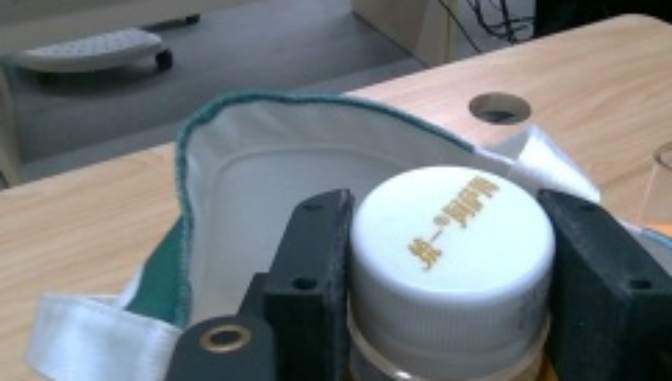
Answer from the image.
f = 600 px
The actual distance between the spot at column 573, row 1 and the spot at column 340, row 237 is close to 58.3 inches.
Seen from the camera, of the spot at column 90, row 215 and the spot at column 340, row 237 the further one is the spot at column 90, row 215.
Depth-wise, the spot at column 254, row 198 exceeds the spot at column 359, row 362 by 3.9 inches.
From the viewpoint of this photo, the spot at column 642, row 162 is 16.0 inches away.
